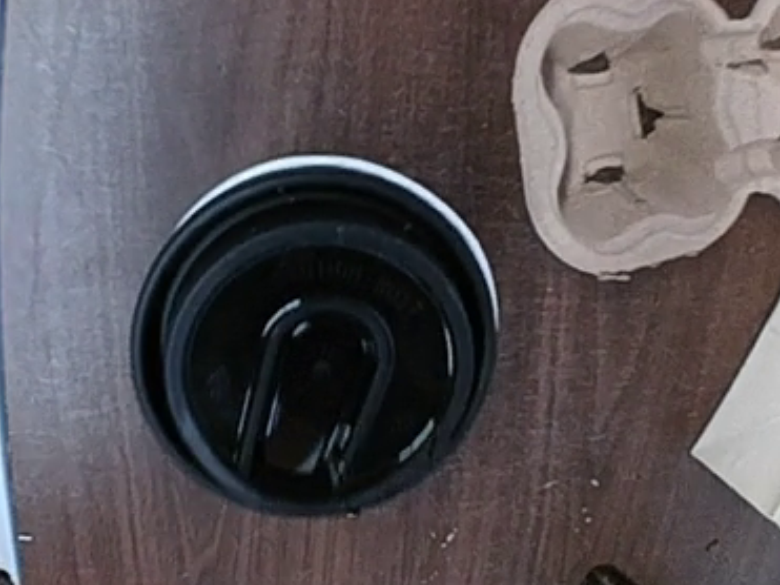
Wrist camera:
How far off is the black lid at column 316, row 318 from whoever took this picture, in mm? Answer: approximately 155 mm
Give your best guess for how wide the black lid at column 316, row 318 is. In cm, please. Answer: approximately 9 cm
